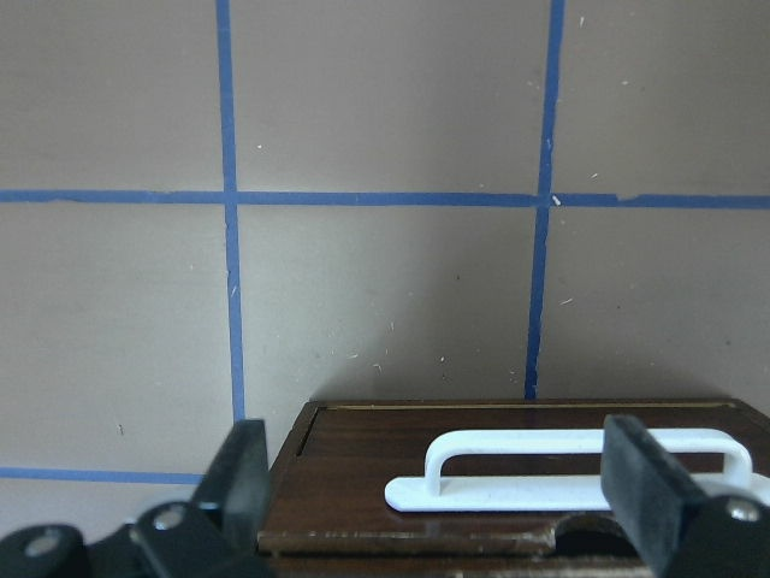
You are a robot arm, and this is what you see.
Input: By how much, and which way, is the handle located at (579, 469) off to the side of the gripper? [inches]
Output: Something like 3.7 in right.
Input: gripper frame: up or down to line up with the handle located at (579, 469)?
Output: You'd move down.
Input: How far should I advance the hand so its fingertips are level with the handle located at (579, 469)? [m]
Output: About 0.159 m.
